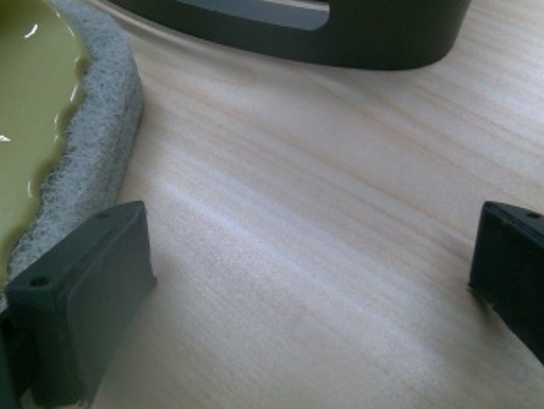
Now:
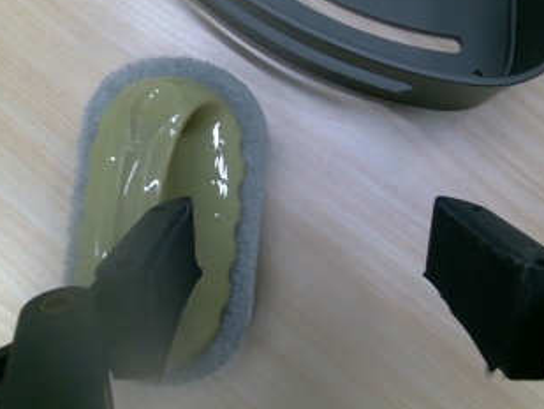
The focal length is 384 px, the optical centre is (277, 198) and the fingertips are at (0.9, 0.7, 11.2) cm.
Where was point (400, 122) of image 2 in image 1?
[330, 85]
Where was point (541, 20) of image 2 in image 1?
out of view
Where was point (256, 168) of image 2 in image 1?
[102, 99]
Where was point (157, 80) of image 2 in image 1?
out of view
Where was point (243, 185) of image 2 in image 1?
[74, 115]
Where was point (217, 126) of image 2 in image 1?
[35, 28]
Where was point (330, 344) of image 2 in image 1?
out of view
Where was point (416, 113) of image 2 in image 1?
[350, 75]
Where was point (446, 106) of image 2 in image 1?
[387, 62]
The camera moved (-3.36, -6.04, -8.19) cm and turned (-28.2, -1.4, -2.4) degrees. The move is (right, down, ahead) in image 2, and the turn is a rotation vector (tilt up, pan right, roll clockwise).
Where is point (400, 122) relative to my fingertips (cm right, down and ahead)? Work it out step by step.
In image 1: (330, 85)
Lens distortion: small
Without the rotation = (330, 85) rotated by (28.2, 1.4, 2.4) degrees = (371, -178)
Parallax in y = -178 - 122 = -300 px
Pixels from centre = -178 - 198 = -376 px
Depth = (focal length · move down - pixels from centre · move ahead) / parallax = (384 · (-6.04) - (-376) · (-8.19)) / (-300) = (-2319.36 - 3079.44) / (-300) = -5398.8 / (-300) = 18.0 cm
Right of the camera = (x - centre x) · depth / focal length = (400 - 277) · 18.0 / 384 = 5.8 cm
Down from the camera = (y - centre y) · depth / focal length = (122 - 198) · 18.0 / 384 = -3.6 cm
Offset = (right, down, depth) - fingertips = (5.8, -3.6, 18.0) - (0.9, 0.7, 11.2) = (4.9, -4.3, 6.8) cm
Between the fingers? no
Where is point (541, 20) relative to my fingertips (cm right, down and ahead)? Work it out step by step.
In image 1: out of view, so can't triangulate
Depth ≈ 15.3 cm
Right of the camera = (x - centre x) · depth / focal length = (541 - 277) · 15.3 / 384 = 10.5 cm
Down from the camera = (y - centre y) · depth / focal length = (20 - 198) · 15.3 / 384 = -7.1 cm
Offset = (right, down, depth) - fingertips = (10.5, -7.1, 15.3) - (0.9, 0.7, 11.2) = (9.6, -7.8, 4.1) cm
Between the fingers? no
